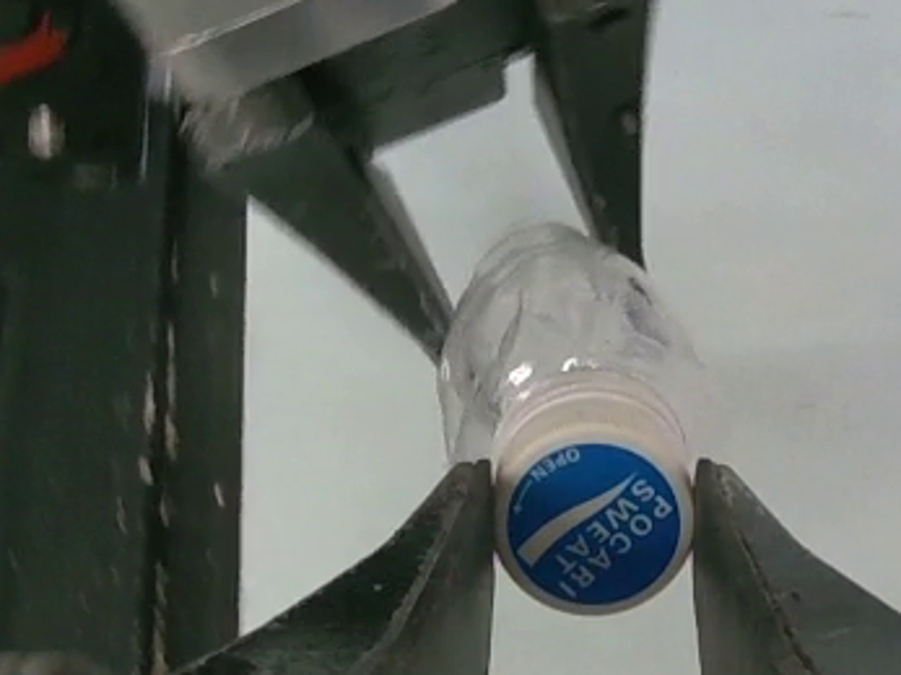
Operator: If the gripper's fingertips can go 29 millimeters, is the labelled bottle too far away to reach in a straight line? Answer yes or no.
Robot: No.
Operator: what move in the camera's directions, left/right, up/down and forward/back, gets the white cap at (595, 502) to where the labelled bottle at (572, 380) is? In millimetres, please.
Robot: 4 left / 17 up / 15 forward
